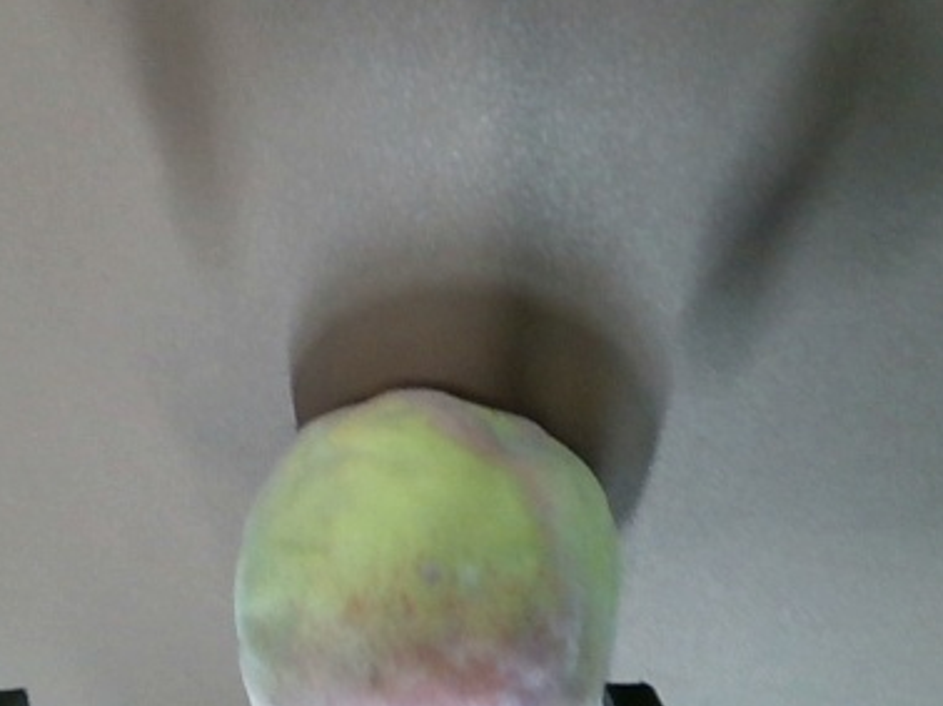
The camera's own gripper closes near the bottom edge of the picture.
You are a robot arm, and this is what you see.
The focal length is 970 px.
Which way is the fruit from the gripper, left or right?
Answer: right
In the tool frame, what's the up/down move from the current aim to the fruit in millimeters?
Answer: up: 28 millimeters
